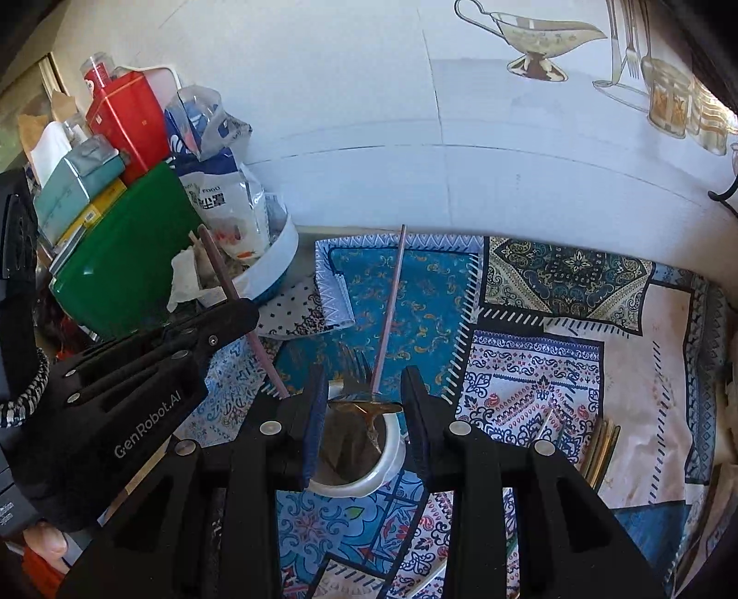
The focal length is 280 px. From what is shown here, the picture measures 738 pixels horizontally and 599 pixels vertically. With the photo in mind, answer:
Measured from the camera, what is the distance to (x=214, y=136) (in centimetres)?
21.9

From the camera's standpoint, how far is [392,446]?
6.94 inches

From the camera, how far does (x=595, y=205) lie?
213mm

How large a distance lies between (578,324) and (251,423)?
41.1 cm

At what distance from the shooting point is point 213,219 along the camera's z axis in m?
0.295

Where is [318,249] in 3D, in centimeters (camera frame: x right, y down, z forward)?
(-5.8, -7.6, 38.6)

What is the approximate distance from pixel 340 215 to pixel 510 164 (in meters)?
0.242

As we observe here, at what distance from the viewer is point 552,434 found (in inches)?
8.43

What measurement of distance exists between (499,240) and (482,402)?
183 mm

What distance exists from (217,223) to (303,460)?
1.014 feet

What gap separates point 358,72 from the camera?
0.212 meters

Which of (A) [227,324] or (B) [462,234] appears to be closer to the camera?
(A) [227,324]

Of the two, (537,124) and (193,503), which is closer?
(193,503)

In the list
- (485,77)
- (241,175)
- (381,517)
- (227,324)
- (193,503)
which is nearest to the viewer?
(193,503)

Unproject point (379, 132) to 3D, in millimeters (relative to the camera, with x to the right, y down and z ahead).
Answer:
(20, -185, 265)

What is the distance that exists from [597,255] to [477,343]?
0.611ft

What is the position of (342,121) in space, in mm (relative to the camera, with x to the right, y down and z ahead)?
(-20, -203, 268)

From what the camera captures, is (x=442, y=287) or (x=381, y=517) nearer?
(x=381, y=517)

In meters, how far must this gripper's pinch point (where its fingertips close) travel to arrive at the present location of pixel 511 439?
0.200

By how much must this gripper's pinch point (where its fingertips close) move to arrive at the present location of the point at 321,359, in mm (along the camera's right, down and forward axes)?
(-49, 30, 211)

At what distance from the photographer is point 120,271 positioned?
1.028ft

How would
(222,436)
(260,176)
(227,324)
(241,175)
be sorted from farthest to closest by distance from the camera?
(260,176) → (222,436) → (241,175) → (227,324)

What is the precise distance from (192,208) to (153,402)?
1.487 feet

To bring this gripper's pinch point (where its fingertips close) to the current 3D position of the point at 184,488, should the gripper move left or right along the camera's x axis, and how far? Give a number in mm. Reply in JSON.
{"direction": "left", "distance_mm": 46}

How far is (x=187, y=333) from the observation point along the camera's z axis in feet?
0.352

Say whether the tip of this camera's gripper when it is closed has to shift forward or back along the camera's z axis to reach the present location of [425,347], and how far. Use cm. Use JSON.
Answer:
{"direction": "forward", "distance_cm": 18.4}

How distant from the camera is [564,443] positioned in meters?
0.203
